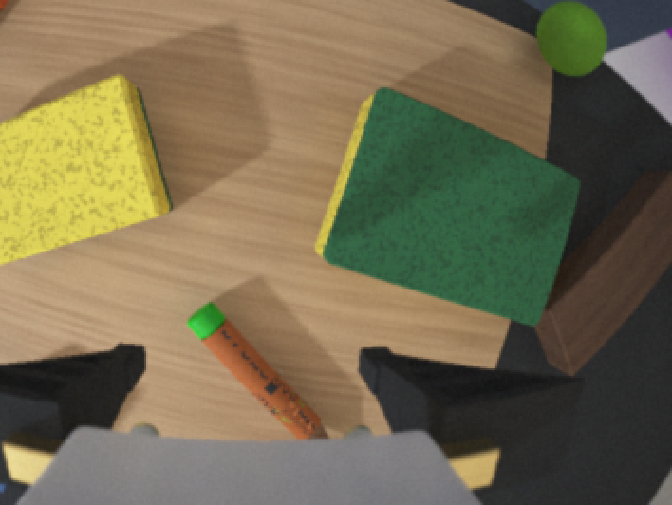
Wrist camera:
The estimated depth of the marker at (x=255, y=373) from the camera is 175 mm.
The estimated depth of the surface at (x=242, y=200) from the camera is 177 mm.
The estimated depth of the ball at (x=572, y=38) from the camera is 163 mm.
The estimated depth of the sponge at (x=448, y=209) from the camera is 167 mm.
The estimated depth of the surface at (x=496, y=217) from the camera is 172 mm.
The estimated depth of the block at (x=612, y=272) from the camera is 196 mm.
